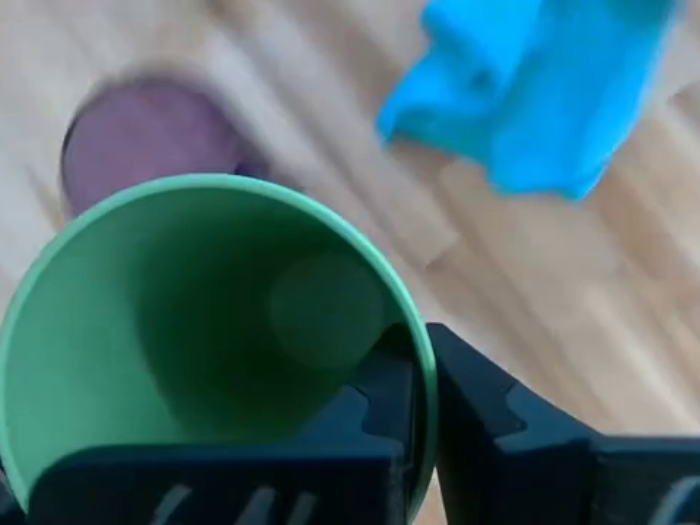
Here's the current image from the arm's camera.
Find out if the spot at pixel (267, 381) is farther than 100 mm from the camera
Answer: yes
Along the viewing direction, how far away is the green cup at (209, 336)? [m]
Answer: The depth of the green cup at (209, 336) is 0.154 m.
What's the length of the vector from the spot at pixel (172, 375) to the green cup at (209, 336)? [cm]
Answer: The distance separating the spot at pixel (172, 375) and the green cup at (209, 336) is roughly 1.8 cm.
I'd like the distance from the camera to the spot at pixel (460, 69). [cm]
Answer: From the viewpoint of this photo, the spot at pixel (460, 69) is 32.1 cm away.
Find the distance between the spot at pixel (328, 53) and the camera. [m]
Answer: The distance between the lens and the spot at pixel (328, 53) is 0.371 m.
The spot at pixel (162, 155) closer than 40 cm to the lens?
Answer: yes
